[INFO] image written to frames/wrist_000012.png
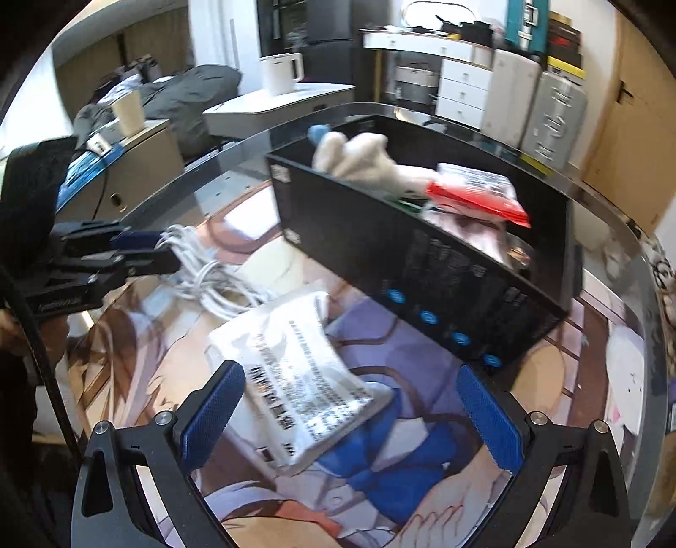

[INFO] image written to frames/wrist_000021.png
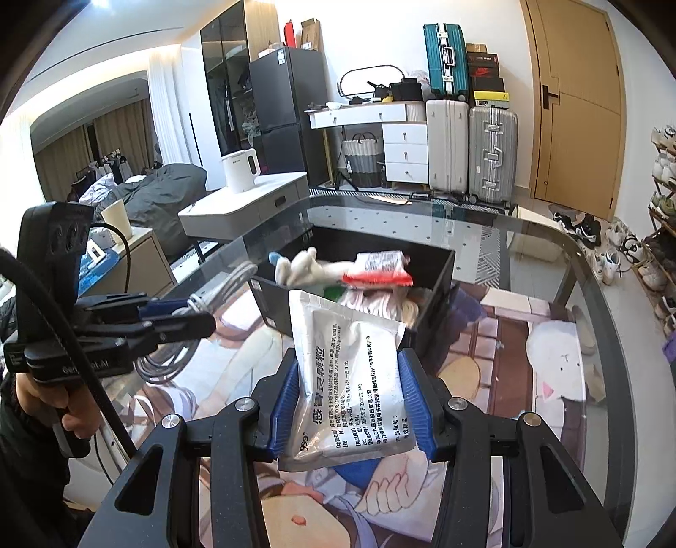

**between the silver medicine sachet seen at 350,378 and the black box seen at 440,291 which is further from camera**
black box

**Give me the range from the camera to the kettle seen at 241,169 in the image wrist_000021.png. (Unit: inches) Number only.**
45.9

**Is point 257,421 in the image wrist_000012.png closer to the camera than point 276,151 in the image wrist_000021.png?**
yes

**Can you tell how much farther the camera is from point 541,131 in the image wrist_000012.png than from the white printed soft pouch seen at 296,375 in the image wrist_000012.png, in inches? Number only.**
37.0

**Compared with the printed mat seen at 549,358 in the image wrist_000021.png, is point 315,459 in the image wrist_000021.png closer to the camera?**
yes

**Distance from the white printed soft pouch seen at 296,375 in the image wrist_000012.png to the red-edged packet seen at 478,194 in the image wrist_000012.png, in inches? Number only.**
5.3

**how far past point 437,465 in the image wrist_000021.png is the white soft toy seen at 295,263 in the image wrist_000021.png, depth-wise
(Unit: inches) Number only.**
3.4

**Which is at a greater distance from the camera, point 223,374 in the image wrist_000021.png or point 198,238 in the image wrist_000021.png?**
point 198,238 in the image wrist_000021.png

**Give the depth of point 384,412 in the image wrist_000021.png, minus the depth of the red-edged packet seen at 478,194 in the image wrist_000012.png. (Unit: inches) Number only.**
-1.1

